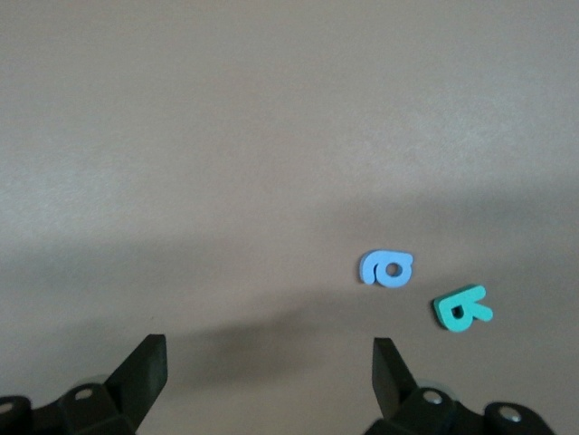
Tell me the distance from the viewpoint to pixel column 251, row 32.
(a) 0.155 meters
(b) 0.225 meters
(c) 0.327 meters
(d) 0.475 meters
b
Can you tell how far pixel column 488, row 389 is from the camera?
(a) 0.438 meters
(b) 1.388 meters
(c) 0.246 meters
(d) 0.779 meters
c
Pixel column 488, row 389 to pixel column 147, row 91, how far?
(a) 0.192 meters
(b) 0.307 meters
b
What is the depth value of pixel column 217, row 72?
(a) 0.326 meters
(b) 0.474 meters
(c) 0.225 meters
c
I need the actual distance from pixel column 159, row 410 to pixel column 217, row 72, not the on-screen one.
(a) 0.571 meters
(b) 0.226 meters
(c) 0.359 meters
b
